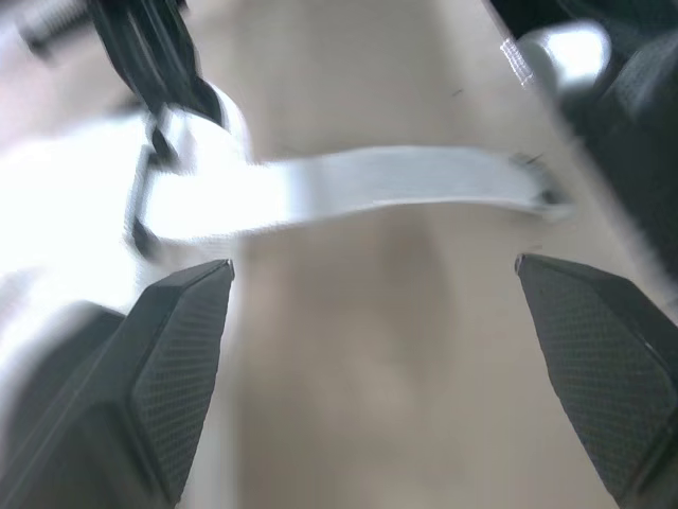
Q: Work out how far the spot at 18,134 is from the camera's viewpoint. Use metres. Round it.
A: 0.29 m
Q: Which of the spot at 581,152 and the spot at 164,158 is at the greater distance from the camera?
A: the spot at 581,152
Q: What distance separates the spot at 590,409 from the camera (metres)? Round it.
A: 0.07 m
Q: What distance separates the spot at 590,409 from the spot at 18,134 (metres)? Round it.
A: 0.36 m
Q: Is the spot at 174,220 or is the spot at 547,134 the farther one from the camera?
A: the spot at 547,134
Q: Check whether the distance from the camera to the spot at 432,385 exceeds 0.2 m. (yes/no)
A: no
